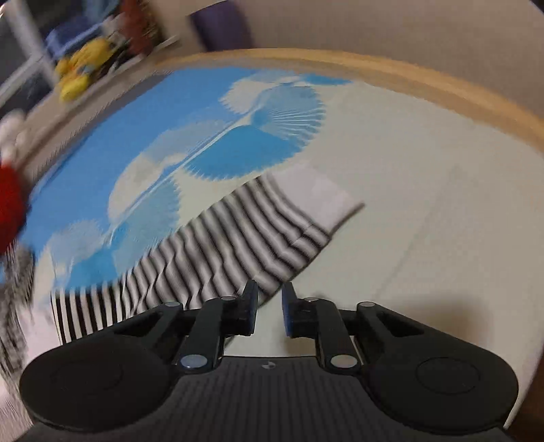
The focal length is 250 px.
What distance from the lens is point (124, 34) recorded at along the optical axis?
856mm

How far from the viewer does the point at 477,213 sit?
20.7 cm

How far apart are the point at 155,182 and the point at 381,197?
34.1 centimetres

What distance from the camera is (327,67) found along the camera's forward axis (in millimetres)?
425

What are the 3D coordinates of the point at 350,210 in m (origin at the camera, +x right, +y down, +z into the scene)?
(0.083, -0.019, 0.255)

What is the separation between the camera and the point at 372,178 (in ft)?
0.888

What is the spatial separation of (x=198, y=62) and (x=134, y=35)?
529 millimetres

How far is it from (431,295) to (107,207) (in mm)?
495

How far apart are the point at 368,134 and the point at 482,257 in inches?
8.56

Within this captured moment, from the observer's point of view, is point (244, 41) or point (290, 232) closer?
point (290, 232)

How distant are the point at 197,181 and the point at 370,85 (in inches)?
13.61

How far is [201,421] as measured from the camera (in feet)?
0.124

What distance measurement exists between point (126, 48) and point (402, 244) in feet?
4.756

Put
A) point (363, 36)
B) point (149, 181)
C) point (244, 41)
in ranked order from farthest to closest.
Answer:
point (244, 41) → point (363, 36) → point (149, 181)

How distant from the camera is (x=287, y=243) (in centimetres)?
25.1

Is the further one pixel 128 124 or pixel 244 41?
pixel 244 41

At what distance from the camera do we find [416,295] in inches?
7.35

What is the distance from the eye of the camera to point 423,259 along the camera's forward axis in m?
0.203

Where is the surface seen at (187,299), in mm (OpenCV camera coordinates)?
(-84, 71, 244)

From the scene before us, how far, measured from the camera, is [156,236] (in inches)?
12.41

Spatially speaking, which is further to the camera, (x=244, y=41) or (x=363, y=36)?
(x=244, y=41)

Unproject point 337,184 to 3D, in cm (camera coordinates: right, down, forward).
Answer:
(7.6, -5.1, 28.0)

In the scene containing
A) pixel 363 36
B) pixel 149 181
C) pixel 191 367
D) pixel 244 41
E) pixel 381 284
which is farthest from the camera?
pixel 244 41
